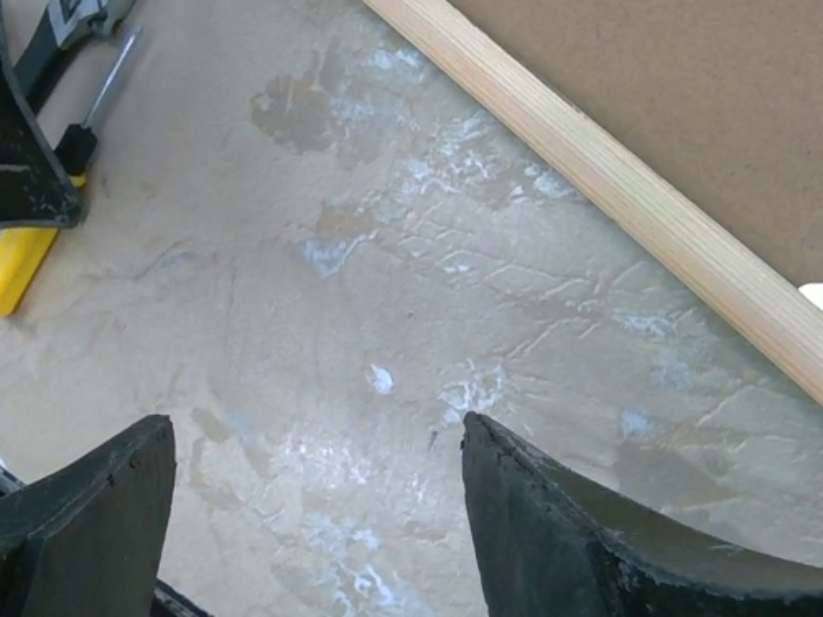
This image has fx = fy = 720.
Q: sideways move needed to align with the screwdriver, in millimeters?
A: left by 139 mm
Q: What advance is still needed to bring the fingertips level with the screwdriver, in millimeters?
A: 142 mm
